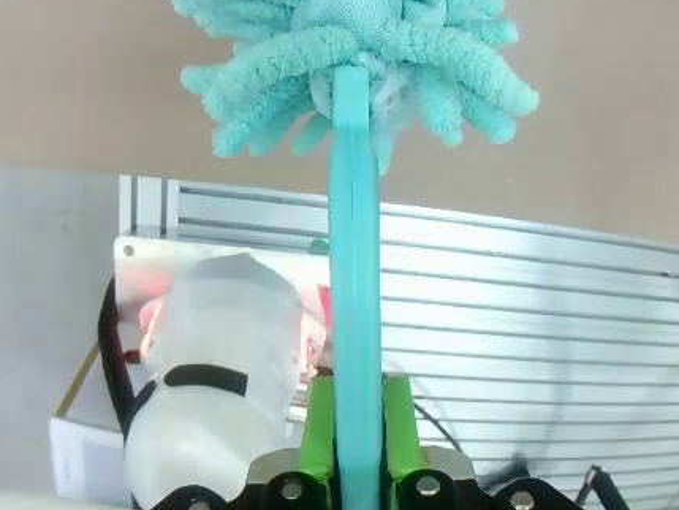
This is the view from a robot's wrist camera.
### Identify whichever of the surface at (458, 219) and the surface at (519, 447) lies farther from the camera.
The surface at (519, 447).

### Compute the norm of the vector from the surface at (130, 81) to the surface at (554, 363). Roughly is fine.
~39 centimeters.

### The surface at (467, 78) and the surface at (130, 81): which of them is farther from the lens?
The surface at (130, 81).

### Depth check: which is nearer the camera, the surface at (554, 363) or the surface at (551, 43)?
The surface at (551, 43).

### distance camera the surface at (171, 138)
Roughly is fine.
~34 centimeters.

